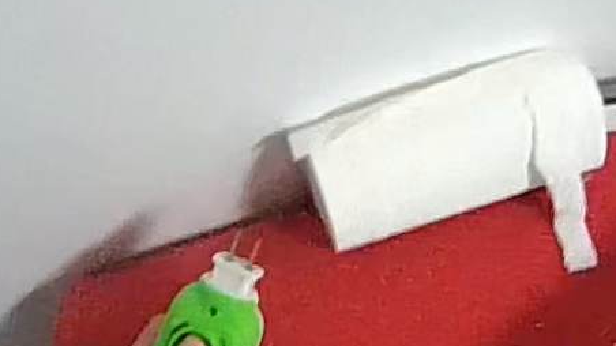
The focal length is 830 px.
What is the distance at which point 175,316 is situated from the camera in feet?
1.401

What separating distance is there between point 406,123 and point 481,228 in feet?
0.999

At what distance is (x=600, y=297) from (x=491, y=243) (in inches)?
3.97

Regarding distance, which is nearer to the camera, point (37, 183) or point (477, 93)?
point (477, 93)

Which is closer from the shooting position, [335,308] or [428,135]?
[428,135]

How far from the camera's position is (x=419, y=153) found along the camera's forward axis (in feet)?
1.530

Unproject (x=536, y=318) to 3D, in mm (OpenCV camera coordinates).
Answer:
(199, 126, 729)

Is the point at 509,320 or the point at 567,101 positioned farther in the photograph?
the point at 509,320

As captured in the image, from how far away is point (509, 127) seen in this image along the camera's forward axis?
46.4cm

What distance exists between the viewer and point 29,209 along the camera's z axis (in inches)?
28.38

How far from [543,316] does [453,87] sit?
0.345 m

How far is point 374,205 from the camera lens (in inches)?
18.53

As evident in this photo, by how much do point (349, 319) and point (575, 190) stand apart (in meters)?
0.334

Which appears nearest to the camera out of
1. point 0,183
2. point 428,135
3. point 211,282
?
point 211,282

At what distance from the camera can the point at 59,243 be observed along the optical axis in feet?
2.452

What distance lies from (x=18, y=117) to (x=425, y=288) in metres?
0.385

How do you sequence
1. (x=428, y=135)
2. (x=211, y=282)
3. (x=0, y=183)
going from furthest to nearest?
1. (x=0, y=183)
2. (x=428, y=135)
3. (x=211, y=282)

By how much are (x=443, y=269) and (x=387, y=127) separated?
1.043 ft

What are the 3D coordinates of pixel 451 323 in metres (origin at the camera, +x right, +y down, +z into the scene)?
(0.129, 0.134, 0.746)

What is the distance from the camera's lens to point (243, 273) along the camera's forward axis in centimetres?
42.6

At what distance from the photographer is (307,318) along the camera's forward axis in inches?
30.08

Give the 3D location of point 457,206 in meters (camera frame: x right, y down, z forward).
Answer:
(0.087, 0.019, 0.481)

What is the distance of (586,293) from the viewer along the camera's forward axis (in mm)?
716
